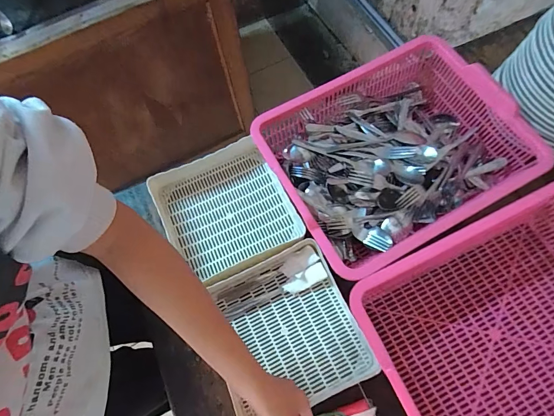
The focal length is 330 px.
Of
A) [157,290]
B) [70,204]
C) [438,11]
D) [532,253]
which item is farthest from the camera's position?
[438,11]

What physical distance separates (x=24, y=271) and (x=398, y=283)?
0.49 meters

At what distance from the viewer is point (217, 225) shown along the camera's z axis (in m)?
0.61

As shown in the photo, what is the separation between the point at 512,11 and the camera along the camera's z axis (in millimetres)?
973

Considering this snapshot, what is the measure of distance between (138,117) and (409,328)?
88.1 centimetres

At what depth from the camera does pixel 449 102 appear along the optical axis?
2.050ft

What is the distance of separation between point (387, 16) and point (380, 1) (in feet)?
0.24

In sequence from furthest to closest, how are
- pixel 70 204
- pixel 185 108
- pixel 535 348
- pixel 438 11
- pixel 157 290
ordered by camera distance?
1. pixel 438 11
2. pixel 185 108
3. pixel 535 348
4. pixel 157 290
5. pixel 70 204

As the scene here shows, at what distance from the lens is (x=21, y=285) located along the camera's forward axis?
0.25 meters

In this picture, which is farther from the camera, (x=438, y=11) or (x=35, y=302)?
(x=438, y=11)

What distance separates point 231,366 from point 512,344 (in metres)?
0.44

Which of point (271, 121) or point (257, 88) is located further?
point (257, 88)

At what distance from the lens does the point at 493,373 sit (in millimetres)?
496

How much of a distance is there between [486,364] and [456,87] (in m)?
0.47

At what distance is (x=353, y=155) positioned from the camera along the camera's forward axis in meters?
0.57

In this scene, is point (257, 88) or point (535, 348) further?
point (257, 88)

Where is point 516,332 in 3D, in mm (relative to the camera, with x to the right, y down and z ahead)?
(373, 192, 514)

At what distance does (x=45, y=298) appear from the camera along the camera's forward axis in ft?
1.22

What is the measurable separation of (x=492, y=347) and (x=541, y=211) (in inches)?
9.26

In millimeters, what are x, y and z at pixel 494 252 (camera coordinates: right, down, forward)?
(368, 75, 557)

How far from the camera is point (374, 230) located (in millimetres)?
527

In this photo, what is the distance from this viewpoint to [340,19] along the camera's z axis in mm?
1635

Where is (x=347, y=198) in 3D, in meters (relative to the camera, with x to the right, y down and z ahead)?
(0.121, -0.016, 0.565)
